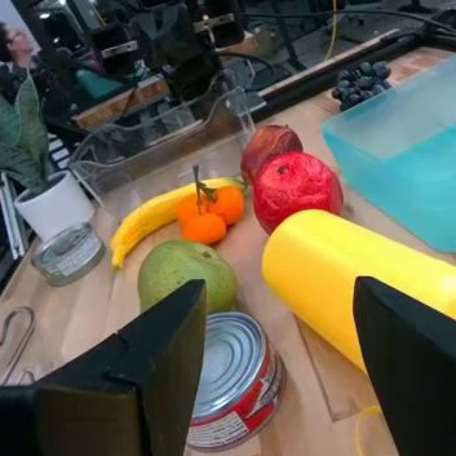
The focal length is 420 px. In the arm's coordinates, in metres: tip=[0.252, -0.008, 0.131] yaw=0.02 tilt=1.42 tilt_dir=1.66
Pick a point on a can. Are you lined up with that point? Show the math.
Can: at (224, 375)
Spot straight below the gripper: below the picture
Error right in the picture: about -0.078 m
Error up in the picture: about 0.092 m
Picture right, in the arm's axes = (cos(yaw), sin(yaw)) = (cos(0.02), sin(0.02)) = (1.000, 0.020)
Picture up, in the arm's axes = (-sin(yaw), cos(yaw)) = (-0.020, 1.000)
Move = error right * picture right + error up * picture up = -0.078 * (1.000, 0.020) + 0.092 * (-0.020, 1.000) = (-0.080, 0.090) m
New position = tip + move = (0.252, -0.008) + (-0.080, 0.090) = (0.172, 0.082) m
Length of the move = sqrt((-0.080)^2 + 0.090^2) = 0.120 m
Lined up (within 0.02 m)? 0.120 >= 0.02, so no
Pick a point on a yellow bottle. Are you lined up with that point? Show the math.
Yellow bottle: at (354, 256)
Spot straight below the gripper: below the picture
Error right in the picture: about 0.019 m
Error up in the picture: about 0.114 m
Picture right, in the arm's axes = (cos(yaw), sin(yaw)) = (cos(0.02), sin(0.02)) = (1.000, 0.020)
Picture up, in the arm's axes = (-sin(yaw), cos(yaw)) = (-0.020, 1.000)
Move = error right * picture right + error up * picture up = 0.019 * (1.000, 0.020) + 0.114 * (-0.020, 1.000) = (0.017, 0.114) m
New position = tip + move = (0.252, -0.008) + (0.017, 0.114) = (0.269, 0.106) m
Length of the move = sqrt(0.017^2 + 0.114^2) = 0.115 m
Lined up (within 0.02 m)? 0.115 >= 0.02, so no
